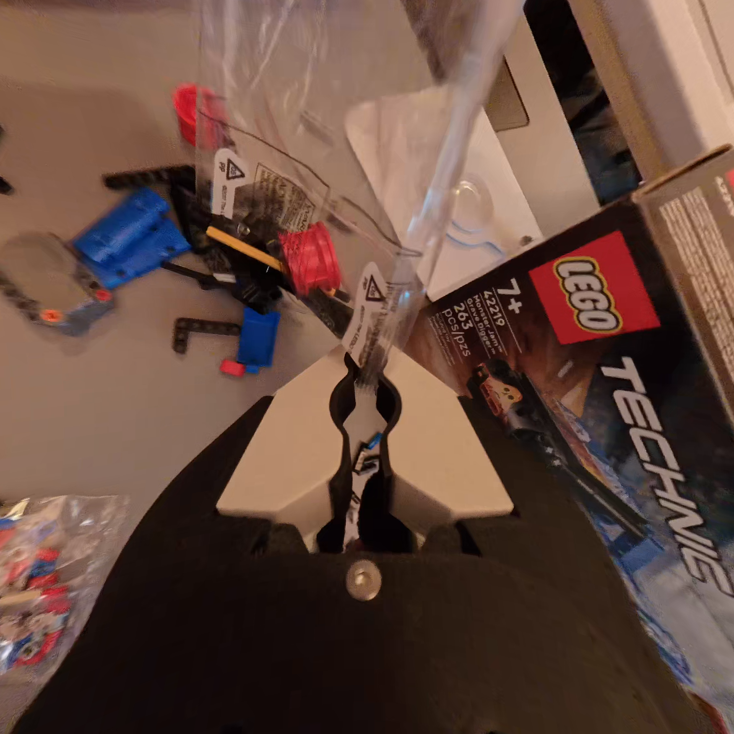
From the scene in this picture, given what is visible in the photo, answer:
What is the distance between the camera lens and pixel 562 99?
156.0 cm

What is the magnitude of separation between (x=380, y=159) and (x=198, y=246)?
6.88 inches

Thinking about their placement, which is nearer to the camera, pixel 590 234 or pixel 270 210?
pixel 590 234

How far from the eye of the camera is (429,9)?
0.212 feet

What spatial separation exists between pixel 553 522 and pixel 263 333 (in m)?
0.198

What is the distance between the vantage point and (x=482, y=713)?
38 millimetres

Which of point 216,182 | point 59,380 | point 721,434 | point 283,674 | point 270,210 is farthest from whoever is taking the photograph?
point 59,380

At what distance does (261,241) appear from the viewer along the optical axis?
0.132m

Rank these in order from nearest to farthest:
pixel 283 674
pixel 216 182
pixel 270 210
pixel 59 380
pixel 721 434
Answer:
pixel 283 674 < pixel 721 434 < pixel 270 210 < pixel 216 182 < pixel 59 380

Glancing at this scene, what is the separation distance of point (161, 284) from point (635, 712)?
0.259 metres

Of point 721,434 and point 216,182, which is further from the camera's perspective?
point 216,182

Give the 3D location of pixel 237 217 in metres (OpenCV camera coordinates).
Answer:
(-0.059, -0.068, 0.140)

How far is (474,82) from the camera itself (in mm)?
61

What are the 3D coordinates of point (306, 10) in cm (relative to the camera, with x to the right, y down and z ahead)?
(-1.7, -10.2, 8.8)

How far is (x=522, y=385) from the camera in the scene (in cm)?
13.8

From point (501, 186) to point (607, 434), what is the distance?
0.300m

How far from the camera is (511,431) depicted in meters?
0.156

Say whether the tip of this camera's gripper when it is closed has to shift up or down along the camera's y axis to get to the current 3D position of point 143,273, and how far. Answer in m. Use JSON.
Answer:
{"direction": "up", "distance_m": 0.046}

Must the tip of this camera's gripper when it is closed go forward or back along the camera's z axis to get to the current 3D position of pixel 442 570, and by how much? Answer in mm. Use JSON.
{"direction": "back", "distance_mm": 102}

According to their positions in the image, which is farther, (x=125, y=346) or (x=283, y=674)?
(x=125, y=346)

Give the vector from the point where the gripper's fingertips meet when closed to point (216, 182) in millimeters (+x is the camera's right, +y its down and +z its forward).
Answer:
(-70, -71, -9)

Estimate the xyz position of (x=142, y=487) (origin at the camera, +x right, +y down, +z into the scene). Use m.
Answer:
(-0.139, 0.074, 0.191)

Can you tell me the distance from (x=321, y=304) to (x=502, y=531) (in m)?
0.091

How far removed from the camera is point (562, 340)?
0.112 m

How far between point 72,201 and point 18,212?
2.7 cm

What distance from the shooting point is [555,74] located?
59.51 inches

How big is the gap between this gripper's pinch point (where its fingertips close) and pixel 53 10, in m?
0.303
